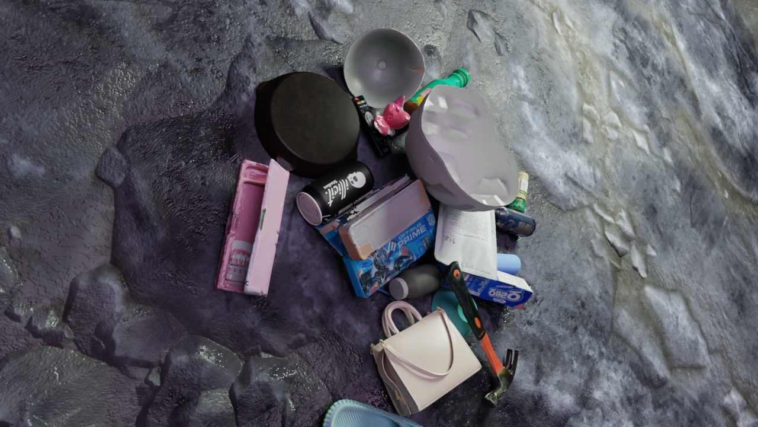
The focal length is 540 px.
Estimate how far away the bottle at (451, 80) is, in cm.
126.5
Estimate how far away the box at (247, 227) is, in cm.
93.2
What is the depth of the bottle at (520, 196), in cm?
134.6
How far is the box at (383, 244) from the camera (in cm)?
109.6
